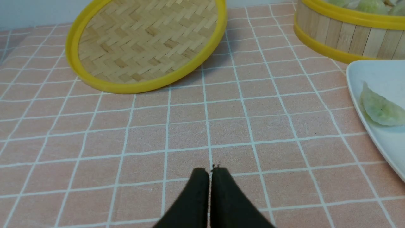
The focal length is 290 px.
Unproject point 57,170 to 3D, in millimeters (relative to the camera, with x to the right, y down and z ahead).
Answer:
(-152, 55, 300)

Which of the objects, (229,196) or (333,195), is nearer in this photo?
(229,196)

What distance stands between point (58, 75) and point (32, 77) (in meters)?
0.042

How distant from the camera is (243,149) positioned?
30.6 cm

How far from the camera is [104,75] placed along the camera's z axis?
41.0 centimetres

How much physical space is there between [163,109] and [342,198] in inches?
8.67

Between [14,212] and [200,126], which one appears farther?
[200,126]

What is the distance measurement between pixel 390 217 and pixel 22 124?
16.03 inches

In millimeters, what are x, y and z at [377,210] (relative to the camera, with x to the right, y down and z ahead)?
(151, 80, 248)

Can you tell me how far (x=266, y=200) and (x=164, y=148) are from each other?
4.75 inches

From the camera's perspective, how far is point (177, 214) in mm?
80

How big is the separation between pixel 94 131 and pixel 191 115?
0.116m

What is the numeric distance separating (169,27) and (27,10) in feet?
0.999

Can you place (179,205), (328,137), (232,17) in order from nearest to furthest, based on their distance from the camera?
(179,205) < (328,137) < (232,17)

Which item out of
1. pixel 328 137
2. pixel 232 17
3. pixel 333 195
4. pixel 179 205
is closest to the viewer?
pixel 179 205

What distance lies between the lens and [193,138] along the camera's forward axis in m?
0.322

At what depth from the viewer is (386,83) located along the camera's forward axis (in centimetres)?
36.3

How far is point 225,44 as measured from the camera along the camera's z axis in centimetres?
47.5

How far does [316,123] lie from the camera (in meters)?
0.330

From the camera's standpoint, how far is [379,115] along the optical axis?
0.300 metres

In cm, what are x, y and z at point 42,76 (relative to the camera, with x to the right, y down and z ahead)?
(-24.4, -6.2, 43.6)

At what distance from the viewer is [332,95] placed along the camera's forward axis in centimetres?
36.3

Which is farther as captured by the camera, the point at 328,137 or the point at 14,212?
the point at 328,137
